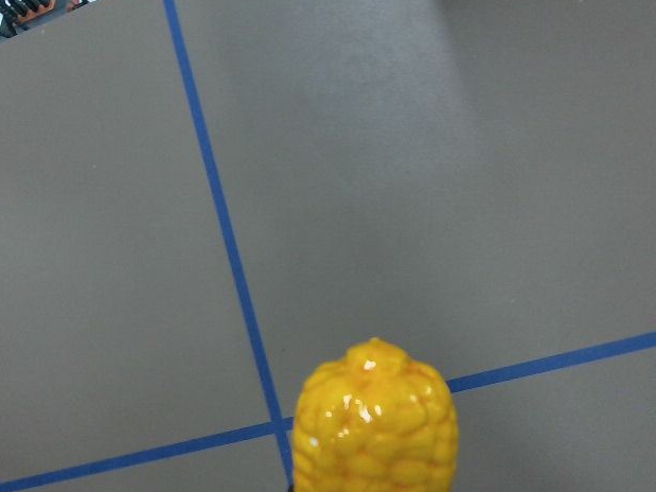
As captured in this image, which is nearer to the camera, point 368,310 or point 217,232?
point 368,310

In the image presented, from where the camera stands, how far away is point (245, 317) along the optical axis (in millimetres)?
401

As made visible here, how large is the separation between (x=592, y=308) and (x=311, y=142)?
0.799 feet

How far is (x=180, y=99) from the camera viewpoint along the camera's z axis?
421mm

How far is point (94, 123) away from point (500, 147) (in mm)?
346

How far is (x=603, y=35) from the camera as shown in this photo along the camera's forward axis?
1.170ft

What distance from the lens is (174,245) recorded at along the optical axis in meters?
0.416

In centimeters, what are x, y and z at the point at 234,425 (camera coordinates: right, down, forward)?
(-7.6, 14.7, 40.0)

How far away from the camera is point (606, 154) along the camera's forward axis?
35.3cm

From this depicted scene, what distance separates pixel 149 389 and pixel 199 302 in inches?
3.41

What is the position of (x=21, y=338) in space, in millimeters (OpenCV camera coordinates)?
(-277, 84, 441)

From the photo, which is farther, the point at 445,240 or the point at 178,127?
the point at 178,127

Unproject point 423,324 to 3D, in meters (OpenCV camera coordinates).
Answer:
(0.072, 0.060, 0.373)

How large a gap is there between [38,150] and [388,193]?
12.67 inches

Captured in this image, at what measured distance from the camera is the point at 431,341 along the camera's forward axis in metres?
0.371

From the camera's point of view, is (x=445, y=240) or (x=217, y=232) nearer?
(x=445, y=240)

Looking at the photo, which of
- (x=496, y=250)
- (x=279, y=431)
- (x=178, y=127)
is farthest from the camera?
(x=178, y=127)

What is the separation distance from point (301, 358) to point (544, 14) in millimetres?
320

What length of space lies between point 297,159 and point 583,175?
214mm

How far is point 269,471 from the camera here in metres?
0.392

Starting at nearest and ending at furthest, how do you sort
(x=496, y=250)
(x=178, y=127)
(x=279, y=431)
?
(x=496, y=250) → (x=279, y=431) → (x=178, y=127)

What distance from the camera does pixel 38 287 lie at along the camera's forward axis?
0.440 metres

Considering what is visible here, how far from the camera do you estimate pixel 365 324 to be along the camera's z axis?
382 mm
